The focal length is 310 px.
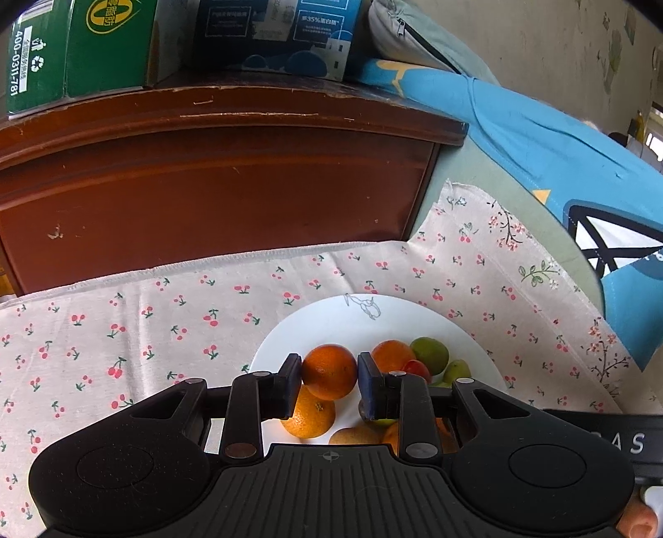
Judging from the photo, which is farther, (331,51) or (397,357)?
(331,51)

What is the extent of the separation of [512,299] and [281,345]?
23.0 cm

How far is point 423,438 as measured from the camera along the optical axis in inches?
2.56

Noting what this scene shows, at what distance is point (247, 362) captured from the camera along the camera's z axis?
0.698 ft

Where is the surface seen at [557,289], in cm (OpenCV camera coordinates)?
(20.8, 0.3, 22.8)

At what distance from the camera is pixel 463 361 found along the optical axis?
0.221m

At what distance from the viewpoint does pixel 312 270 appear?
30.1 centimetres

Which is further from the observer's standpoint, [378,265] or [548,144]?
[378,265]

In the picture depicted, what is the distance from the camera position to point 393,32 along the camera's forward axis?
290mm

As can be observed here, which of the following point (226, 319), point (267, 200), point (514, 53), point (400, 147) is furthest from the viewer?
point (514, 53)

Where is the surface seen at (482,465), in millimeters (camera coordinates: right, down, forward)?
(32, 38, 51)

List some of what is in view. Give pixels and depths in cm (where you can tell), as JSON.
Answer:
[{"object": "brown wooden cabinet", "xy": [216, 174], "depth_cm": 21.6}, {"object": "white plate", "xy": [360, 318], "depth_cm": 25.4}, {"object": "cherry-print cloth", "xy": [124, 323], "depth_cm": 20.6}, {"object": "green carton", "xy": [83, 45]}, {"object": "blue carton", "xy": [269, 32], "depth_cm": 31.6}]

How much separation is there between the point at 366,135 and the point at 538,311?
23.4 centimetres

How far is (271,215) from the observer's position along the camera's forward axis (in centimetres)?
27.1

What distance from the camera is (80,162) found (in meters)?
0.147

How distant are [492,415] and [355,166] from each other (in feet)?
0.813

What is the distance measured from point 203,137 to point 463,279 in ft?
0.963

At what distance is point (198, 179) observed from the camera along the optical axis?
211 mm
